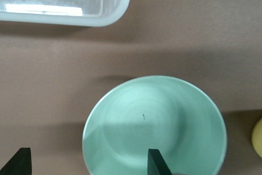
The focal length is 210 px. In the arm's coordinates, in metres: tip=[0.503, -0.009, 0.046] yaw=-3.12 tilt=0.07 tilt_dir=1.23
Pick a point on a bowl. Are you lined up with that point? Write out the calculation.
Bowl: at (154, 129)
Going straight down, the gripper lands at: (92, 145)
Gap right in the picture: about 0.064 m
Gap up in the picture: about 0.006 m
Picture right, in the arm's axes = (cos(yaw), sin(yaw)) = (cos(-3.12), sin(-3.12)) = (-1.000, -0.022)
Picture up, in the arm's axes = (-sin(yaw), cos(yaw)) = (0.022, -1.000)
Move = gap right * picture right + gap up * picture up = 0.064 * (-1.000, -0.022) + 0.006 * (0.022, -1.000) = (-0.064, -0.007) m
New position = tip + move = (0.503, -0.009) + (-0.064, -0.007) = (0.439, -0.016) m
Distance to move = sqrt((-0.064)^2 + (-0.007)^2) = 0.064 m
Lined up (within 0.02 m)? 0.064 >= 0.02, so no
